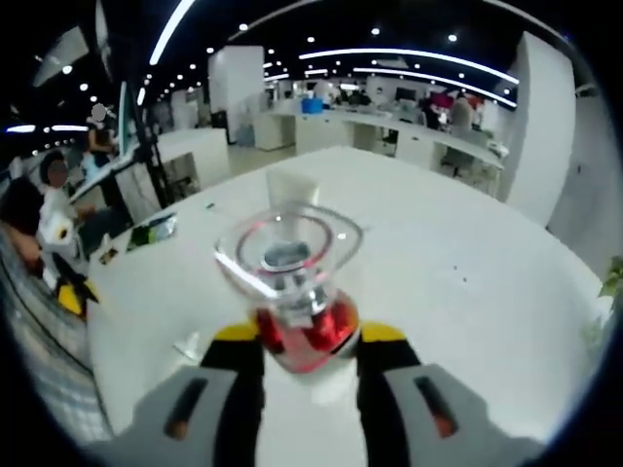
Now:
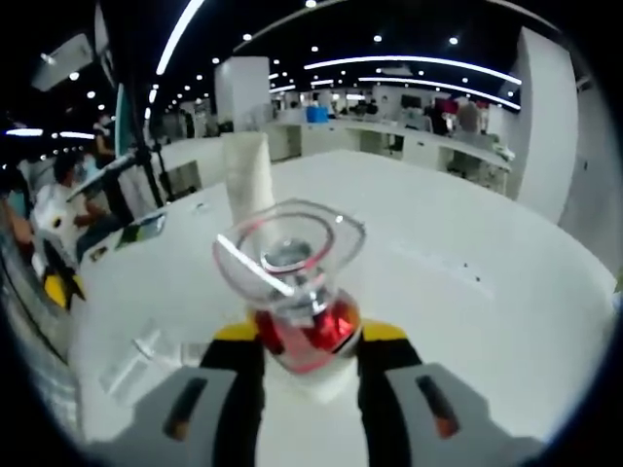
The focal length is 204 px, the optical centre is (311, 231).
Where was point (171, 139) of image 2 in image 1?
[163, 128]
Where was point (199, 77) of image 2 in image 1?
[192, 66]
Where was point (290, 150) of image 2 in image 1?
[284, 140]
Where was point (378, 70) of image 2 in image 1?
[373, 62]
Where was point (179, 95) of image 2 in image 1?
[172, 84]
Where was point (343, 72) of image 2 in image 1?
[337, 62]
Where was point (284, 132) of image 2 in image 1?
[278, 122]
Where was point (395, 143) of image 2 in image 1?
[389, 136]
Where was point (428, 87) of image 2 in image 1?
[424, 79]
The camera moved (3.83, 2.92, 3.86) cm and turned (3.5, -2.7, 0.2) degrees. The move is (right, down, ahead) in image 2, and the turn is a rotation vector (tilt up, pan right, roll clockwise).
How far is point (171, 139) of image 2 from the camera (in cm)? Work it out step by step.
In image 1: (163, 128)
Lens distortion: too large to triangulate
Depth ≈ 399.1 cm
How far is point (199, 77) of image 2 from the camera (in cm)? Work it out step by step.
In image 1: (192, 66)
Lens distortion: too large to triangulate
Depth ≈ 358.3 cm
